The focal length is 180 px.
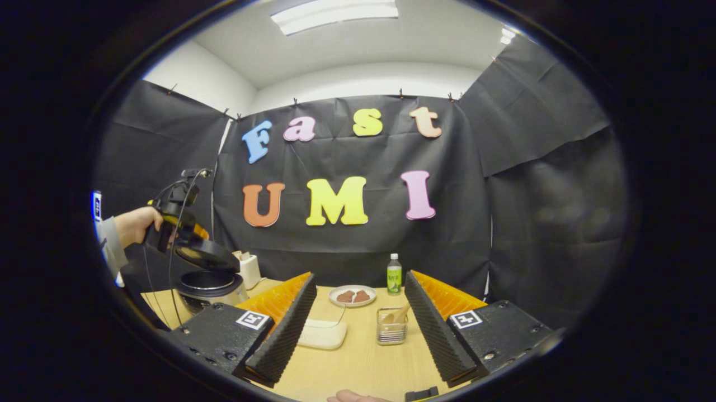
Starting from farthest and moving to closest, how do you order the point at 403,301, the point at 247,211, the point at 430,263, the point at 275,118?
the point at 275,118 > the point at 247,211 > the point at 430,263 > the point at 403,301

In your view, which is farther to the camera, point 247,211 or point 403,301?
point 247,211

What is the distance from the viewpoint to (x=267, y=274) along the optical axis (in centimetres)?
93.3

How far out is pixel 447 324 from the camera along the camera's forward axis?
6.7 cm

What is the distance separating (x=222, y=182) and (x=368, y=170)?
40.77 inches

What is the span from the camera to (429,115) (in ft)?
3.275

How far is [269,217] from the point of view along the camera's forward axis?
1.004 meters

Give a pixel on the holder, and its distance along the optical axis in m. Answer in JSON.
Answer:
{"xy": [392, 326], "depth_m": 0.328}

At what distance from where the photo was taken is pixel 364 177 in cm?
103.5

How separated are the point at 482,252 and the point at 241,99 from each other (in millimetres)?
3012

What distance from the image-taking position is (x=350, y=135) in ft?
3.494

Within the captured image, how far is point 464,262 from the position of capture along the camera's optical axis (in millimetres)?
860

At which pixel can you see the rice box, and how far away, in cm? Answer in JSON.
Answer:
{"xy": [323, 334], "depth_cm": 34.6}

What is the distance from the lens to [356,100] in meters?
1.079

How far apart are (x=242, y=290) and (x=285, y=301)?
491 mm

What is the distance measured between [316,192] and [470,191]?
90.8cm

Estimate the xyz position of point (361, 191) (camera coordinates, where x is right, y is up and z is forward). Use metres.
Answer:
(0.021, 0.083, 1.022)

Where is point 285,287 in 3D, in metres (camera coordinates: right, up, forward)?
(-0.056, -0.073, 0.117)

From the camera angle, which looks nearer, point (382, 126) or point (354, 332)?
point (354, 332)
